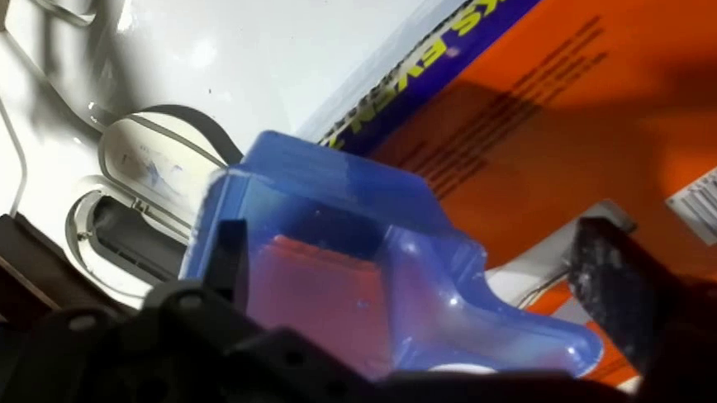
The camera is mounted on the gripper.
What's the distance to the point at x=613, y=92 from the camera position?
Estimated at 18.1 centimeters.
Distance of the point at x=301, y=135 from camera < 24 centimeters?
No
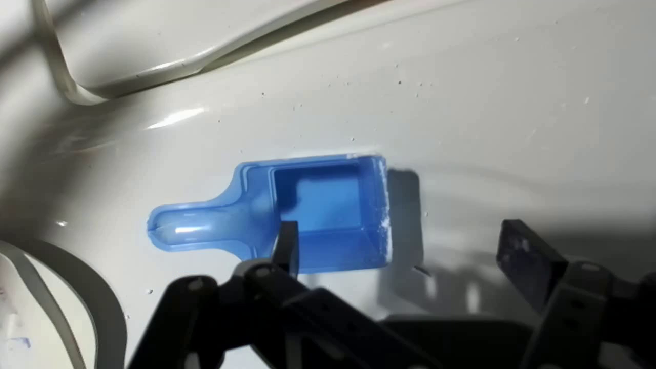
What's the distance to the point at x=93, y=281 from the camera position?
Estimated at 24.7 centimeters.
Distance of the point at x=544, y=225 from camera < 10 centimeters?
No
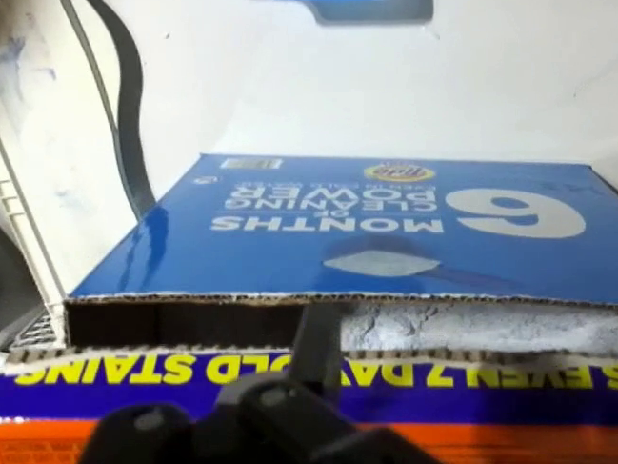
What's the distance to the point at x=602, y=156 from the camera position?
Estimated at 48.8 centimeters.
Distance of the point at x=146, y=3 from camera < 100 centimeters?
Yes
